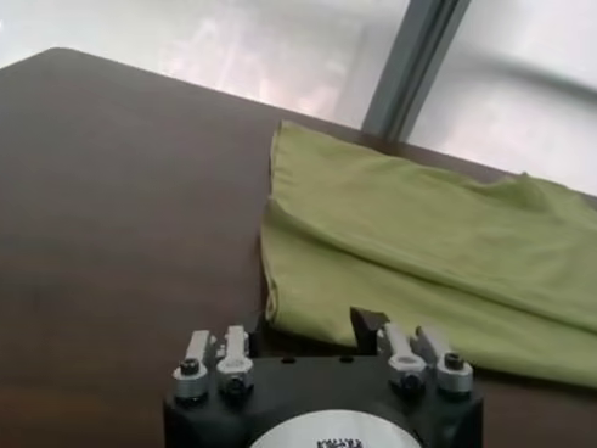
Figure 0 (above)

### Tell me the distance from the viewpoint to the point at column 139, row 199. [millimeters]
308 millimeters

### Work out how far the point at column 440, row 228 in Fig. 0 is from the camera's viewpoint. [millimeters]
410 millimeters

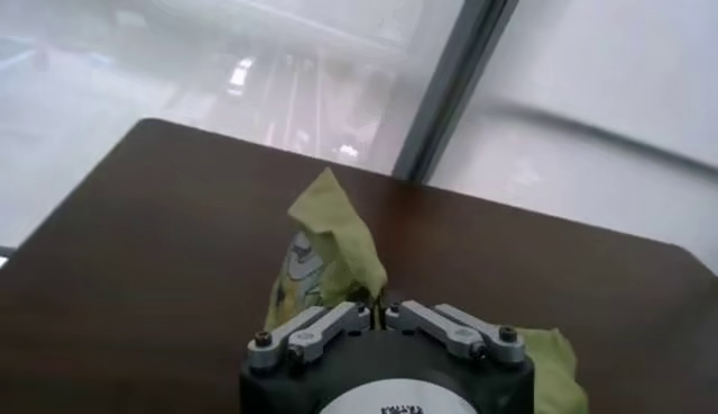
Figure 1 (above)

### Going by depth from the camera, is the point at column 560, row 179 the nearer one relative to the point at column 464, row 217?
no

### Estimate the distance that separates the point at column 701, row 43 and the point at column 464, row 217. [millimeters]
562 millimeters

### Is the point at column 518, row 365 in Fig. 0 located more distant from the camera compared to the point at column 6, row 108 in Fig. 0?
no

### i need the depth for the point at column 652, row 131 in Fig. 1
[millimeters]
785 millimeters

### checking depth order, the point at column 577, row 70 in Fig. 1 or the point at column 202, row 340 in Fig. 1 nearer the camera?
the point at column 202, row 340 in Fig. 1

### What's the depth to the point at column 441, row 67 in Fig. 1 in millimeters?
674 millimeters

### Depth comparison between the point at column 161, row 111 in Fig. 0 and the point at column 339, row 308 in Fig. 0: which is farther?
the point at column 161, row 111 in Fig. 0

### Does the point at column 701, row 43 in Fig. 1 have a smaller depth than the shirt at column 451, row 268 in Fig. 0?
no

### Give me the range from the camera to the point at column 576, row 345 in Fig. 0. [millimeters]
316 millimeters

